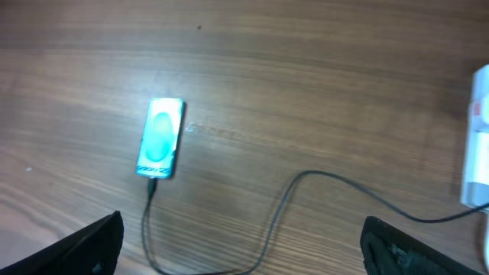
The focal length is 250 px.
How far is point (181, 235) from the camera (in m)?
0.405
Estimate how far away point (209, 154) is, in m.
0.429
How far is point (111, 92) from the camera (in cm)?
50.7
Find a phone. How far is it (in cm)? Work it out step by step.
Pixel: (160, 138)
Opposite edges: (153, 177), (168, 98)
Size in pixels = √((168 − 153)² + (177 − 98)²) = 80 px
Physical size ≈ 14.7 cm
Distance from the camera = focal length × physical size ÷ size in pixels = 250 × 14.7 ÷ 80 = 45.9 cm
